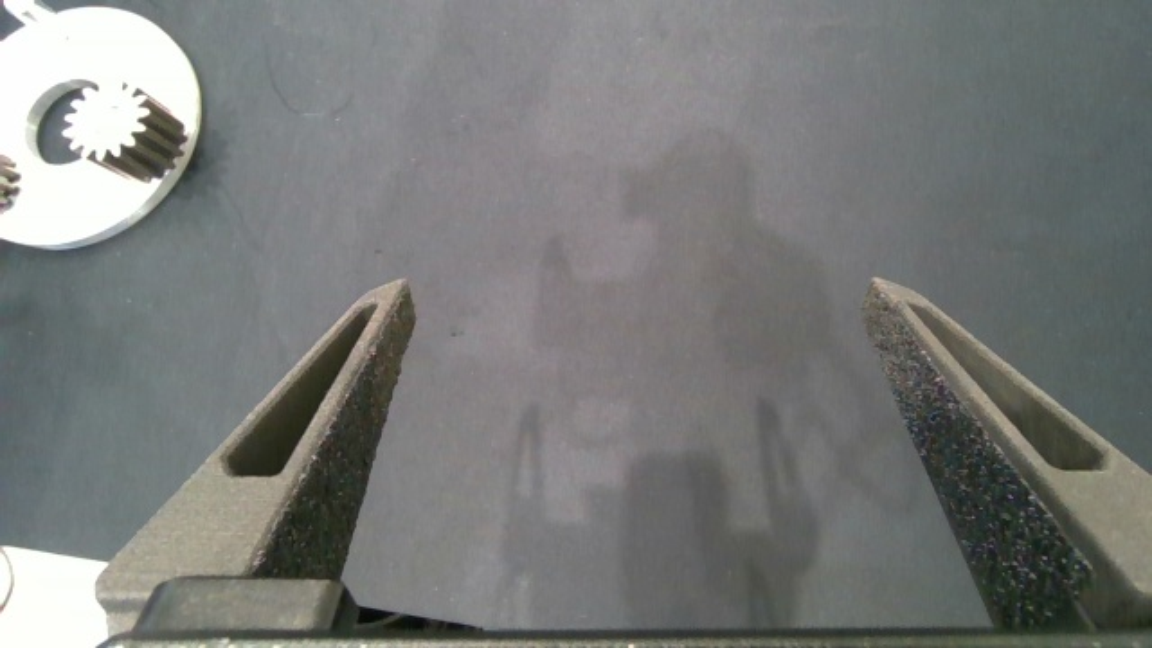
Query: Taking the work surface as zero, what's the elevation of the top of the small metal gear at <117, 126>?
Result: It reaches 3.2 centimetres.
